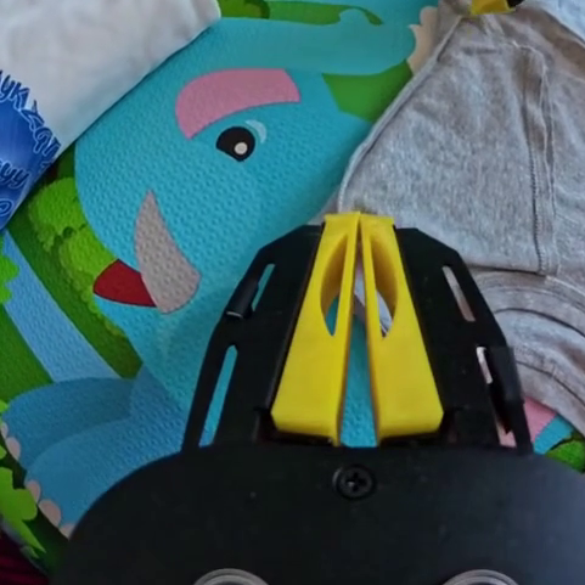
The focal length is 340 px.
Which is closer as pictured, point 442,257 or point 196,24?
point 442,257

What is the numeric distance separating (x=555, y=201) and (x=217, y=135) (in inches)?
10.84

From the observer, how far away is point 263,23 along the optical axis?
0.235m

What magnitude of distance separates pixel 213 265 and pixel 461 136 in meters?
0.208

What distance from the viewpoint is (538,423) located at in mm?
220

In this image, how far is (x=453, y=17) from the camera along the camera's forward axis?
0.713 ft

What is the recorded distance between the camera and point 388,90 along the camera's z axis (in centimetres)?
23.1

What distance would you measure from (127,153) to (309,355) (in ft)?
0.772

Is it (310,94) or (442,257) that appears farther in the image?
(310,94)

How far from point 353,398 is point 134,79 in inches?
11.04

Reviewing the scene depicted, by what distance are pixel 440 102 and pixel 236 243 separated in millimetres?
190

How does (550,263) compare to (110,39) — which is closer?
(110,39)

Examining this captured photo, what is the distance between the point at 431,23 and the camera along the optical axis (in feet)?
0.750

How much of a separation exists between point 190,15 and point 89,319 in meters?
0.237

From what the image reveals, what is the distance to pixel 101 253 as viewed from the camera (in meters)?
0.236

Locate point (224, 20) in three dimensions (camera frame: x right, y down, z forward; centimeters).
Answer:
(-7.2, -22.9, 23.6)

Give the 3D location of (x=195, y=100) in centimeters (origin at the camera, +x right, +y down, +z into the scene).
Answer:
(-8.2, -14.2, 23.5)

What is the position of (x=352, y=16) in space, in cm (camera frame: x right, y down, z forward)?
(4.3, -23.9, 23.2)

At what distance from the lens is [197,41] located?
9.29 inches

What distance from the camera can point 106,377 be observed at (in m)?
0.233

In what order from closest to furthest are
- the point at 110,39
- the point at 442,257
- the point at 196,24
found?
the point at 442,257 < the point at 110,39 < the point at 196,24

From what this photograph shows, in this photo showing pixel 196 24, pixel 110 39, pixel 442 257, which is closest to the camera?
pixel 442 257

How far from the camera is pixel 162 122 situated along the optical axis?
23.6 cm
